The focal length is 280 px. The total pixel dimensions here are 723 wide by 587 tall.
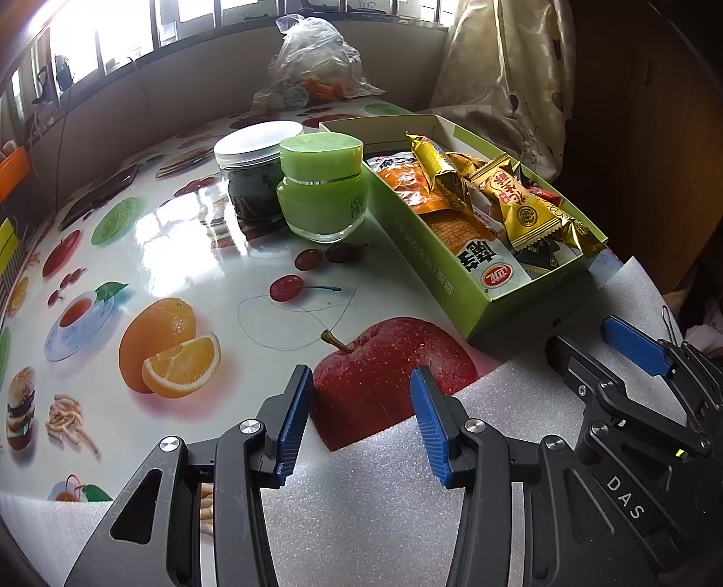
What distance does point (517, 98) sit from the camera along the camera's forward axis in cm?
41.2

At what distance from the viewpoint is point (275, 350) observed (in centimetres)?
13.6

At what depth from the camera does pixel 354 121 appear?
0.25 m

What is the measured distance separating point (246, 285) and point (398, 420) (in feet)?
0.38

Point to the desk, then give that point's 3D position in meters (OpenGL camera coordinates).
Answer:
(190,253), at (-0.127, 0.038, -0.179)

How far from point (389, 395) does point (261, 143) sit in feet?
0.57

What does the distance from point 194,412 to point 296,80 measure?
1.741 feet

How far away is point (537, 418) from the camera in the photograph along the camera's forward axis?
0.353 ft

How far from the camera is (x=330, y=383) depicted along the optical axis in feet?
0.42

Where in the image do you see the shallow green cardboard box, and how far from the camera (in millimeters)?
(457, 289), 130 millimeters

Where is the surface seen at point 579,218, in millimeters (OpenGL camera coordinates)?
(176, 68, -162)

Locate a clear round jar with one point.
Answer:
(251, 181)

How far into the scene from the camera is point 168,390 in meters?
0.12

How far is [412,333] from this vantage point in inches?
5.61

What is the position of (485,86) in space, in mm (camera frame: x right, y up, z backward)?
(332, 574, -509)

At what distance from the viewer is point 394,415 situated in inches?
4.64

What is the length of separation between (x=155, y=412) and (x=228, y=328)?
0.217 ft

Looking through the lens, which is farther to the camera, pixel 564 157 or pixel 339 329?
pixel 564 157

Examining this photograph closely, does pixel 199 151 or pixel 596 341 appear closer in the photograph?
pixel 596 341

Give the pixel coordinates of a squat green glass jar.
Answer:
[323, 194]

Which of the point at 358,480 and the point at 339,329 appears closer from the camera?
the point at 358,480
